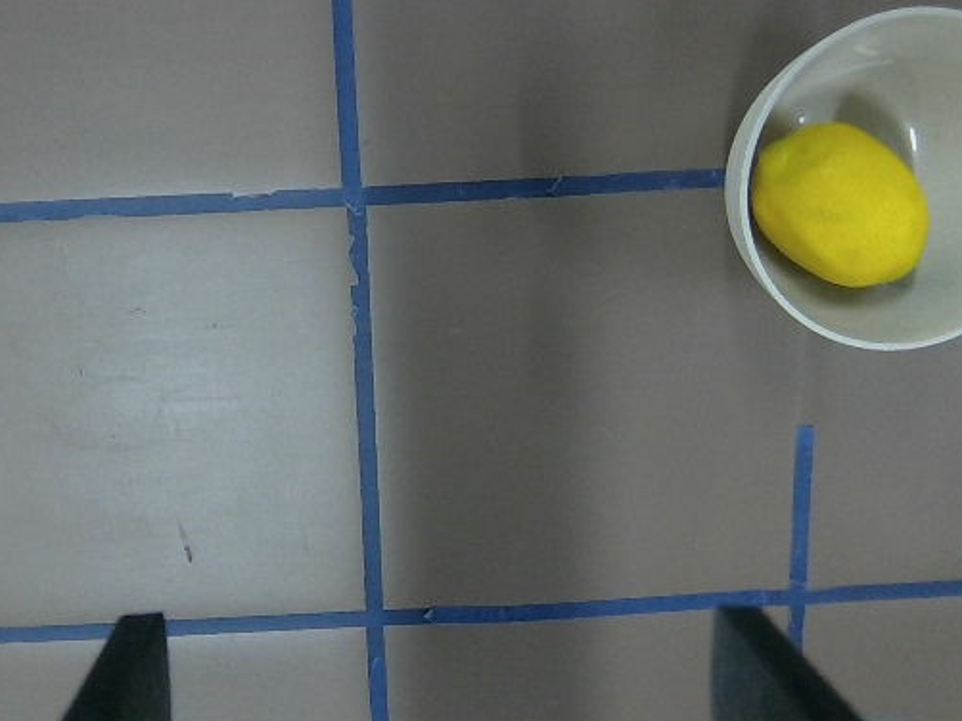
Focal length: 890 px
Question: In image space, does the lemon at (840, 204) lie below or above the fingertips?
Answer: above

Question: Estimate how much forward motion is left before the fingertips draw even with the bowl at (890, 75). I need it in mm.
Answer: roughly 303mm

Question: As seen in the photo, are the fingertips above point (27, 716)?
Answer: yes

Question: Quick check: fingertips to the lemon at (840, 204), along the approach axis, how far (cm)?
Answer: roughly 25.5cm

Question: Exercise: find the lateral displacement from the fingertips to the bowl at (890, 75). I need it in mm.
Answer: right 248mm

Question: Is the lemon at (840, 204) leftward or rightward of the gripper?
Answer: right

